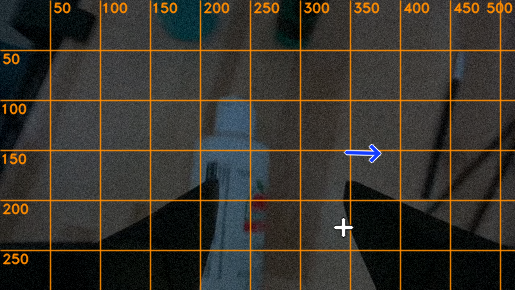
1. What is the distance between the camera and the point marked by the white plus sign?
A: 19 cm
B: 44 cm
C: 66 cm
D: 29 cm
A
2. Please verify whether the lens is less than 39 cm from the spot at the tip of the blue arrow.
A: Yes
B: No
A
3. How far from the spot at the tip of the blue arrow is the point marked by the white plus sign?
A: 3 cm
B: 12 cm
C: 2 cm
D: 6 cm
D
